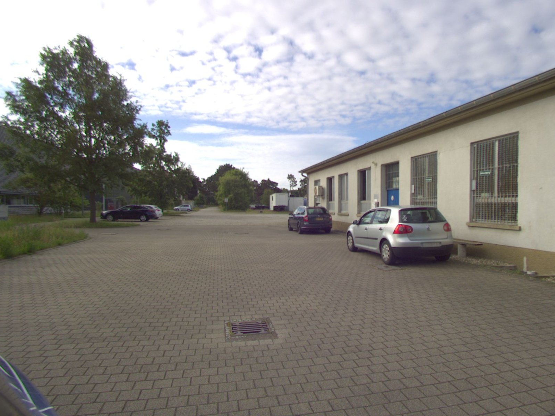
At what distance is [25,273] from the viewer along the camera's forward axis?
311 inches

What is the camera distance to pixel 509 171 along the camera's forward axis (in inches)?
333

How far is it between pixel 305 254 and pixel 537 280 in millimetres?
6100

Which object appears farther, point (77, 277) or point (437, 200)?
point (437, 200)

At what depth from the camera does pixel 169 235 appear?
19.5 meters

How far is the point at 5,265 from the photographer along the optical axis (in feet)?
29.0

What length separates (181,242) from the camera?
594 inches

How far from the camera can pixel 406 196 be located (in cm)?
1305

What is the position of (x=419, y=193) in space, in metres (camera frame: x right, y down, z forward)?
(5.31, -0.51, 12.65)

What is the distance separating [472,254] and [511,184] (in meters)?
2.25

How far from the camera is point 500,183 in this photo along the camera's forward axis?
8.76 metres

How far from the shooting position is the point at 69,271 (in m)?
8.34

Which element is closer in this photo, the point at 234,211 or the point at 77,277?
the point at 77,277

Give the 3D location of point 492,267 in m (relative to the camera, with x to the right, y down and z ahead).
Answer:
(5.12, 1.37, 8.04)

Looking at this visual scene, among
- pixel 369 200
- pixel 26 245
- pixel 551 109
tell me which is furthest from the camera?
pixel 369 200

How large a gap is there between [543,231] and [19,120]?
81.1 ft

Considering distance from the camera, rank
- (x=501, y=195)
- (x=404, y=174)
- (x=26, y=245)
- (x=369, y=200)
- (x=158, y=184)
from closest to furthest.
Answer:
1. (x=501, y=195)
2. (x=26, y=245)
3. (x=404, y=174)
4. (x=369, y=200)
5. (x=158, y=184)

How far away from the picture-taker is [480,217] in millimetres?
9455

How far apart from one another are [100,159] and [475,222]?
2273cm

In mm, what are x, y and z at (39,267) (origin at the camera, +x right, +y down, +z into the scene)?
(-5726, 1401, 8604)

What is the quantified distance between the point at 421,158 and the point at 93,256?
11.3 m

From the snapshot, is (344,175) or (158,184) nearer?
(344,175)

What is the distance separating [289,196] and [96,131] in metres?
52.1
